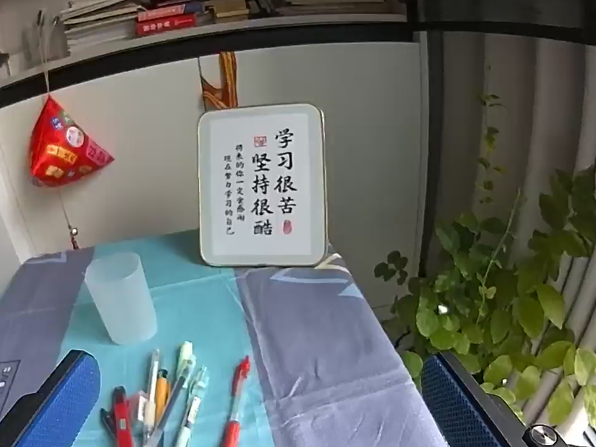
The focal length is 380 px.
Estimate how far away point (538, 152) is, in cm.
55.3
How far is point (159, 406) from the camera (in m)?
0.347
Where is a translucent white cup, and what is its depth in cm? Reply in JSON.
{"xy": [117, 283], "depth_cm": 40.3}
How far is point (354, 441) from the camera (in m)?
0.298
